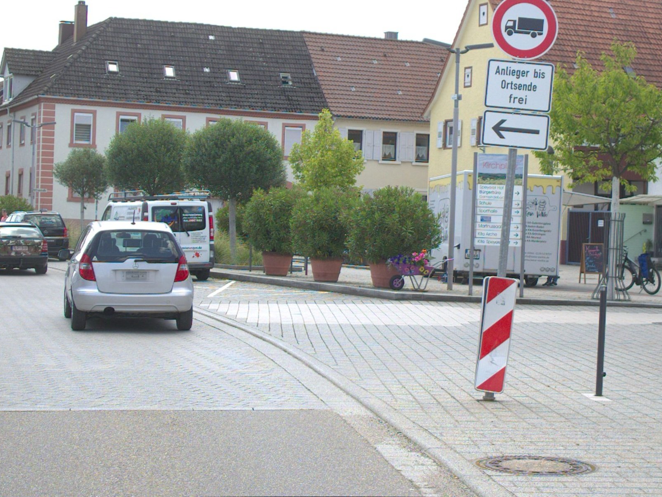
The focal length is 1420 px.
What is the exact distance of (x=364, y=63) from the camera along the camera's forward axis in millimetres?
76757

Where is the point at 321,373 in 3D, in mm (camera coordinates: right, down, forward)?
(-100, 1319, 15023)

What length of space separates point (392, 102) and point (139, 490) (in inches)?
2664

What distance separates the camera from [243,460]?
9.15 m

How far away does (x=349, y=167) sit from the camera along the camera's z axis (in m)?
60.0

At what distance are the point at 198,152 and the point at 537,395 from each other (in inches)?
1162

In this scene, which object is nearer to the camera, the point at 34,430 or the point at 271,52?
the point at 34,430

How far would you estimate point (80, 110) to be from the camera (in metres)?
69.3

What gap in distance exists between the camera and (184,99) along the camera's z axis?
7090 cm

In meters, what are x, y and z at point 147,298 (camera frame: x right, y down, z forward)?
(-2.57, 0.69, 19.78)

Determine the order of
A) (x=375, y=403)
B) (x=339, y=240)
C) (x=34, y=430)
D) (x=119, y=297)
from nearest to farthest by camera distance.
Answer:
(x=34, y=430) < (x=375, y=403) < (x=119, y=297) < (x=339, y=240)

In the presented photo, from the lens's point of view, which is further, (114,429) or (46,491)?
(114,429)

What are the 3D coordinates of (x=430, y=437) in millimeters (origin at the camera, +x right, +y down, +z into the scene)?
(716, 1355, 10237)

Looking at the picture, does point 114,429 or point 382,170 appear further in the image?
point 382,170

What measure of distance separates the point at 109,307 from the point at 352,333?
139 inches

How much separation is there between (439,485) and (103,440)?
2688mm

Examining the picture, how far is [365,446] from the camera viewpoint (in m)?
9.83

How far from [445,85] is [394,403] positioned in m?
66.4

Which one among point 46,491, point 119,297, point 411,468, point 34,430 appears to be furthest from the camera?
point 119,297

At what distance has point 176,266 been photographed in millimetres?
19953

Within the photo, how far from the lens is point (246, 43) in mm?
74936

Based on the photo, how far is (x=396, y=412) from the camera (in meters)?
11.7

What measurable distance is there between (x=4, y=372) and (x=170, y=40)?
197ft
